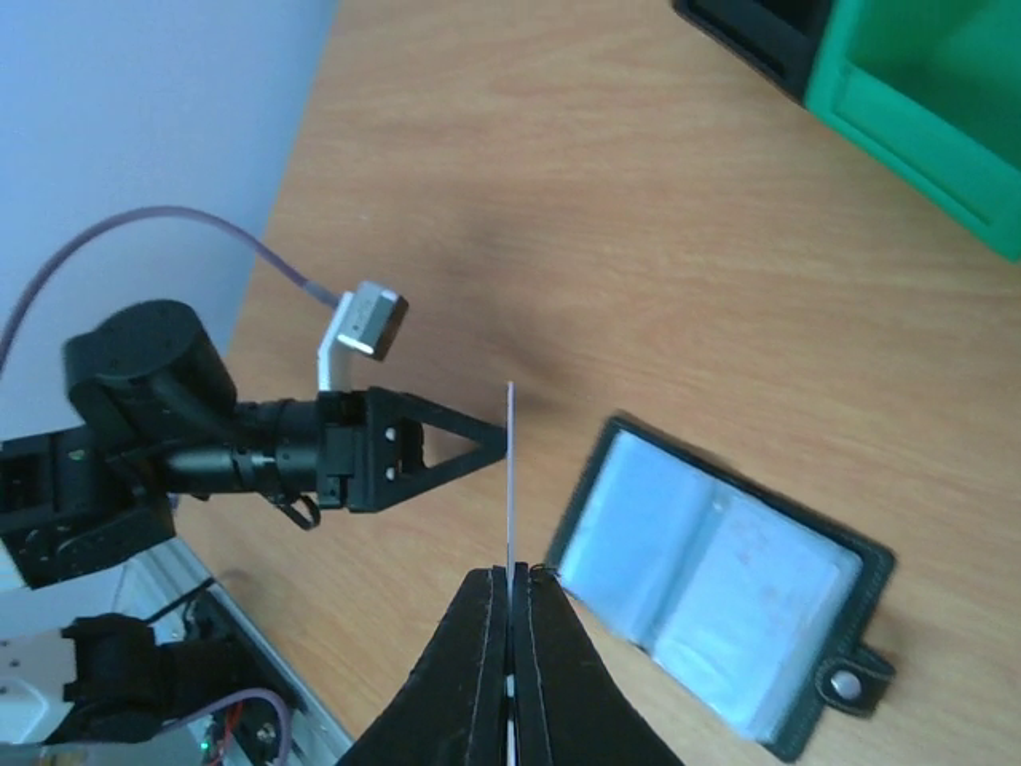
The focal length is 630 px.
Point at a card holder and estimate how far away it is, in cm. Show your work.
Position in the image: (745, 591)
Opposite edges: (566, 513), (888, 682)
Size in the image = √((888 - 566)² + (682 - 513)²) = 364 px
Actual size ≈ 17.5 cm
Distance from the camera = focal length × actual size / size in the image = 630 × 17.5 / 364 = 30.3 cm
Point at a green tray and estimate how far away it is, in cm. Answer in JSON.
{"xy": [916, 78], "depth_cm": 29.5}
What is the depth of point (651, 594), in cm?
32.0
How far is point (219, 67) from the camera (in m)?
0.727
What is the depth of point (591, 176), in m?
0.421
